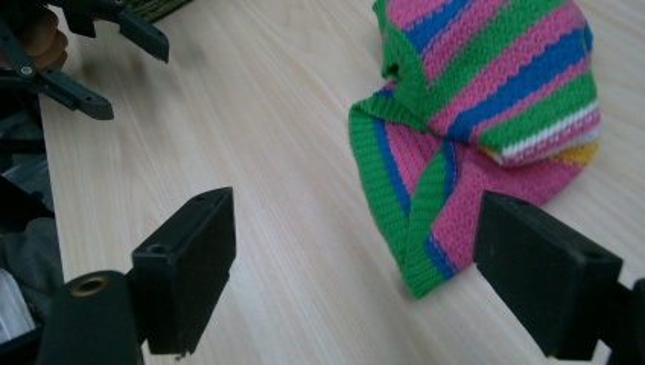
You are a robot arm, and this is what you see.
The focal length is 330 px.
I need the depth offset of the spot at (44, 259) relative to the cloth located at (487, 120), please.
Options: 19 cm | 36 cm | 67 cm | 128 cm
19 cm
